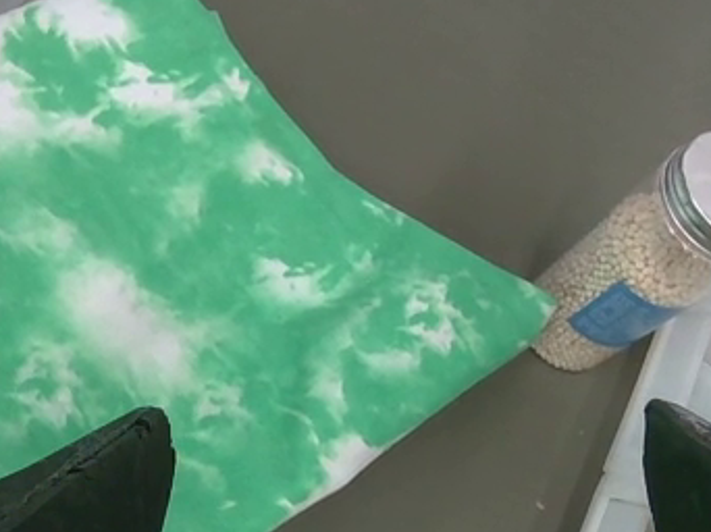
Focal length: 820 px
**Question:** Tell me the sideways offset of the green-white cloth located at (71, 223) relative to the end effector.
**Answer:** Left by 14.7 centimetres

**Question:** Along the gripper's pointing direction, would the green-white cloth lie beyond a 30 centimetres advance? (yes/no)
**Answer:** No

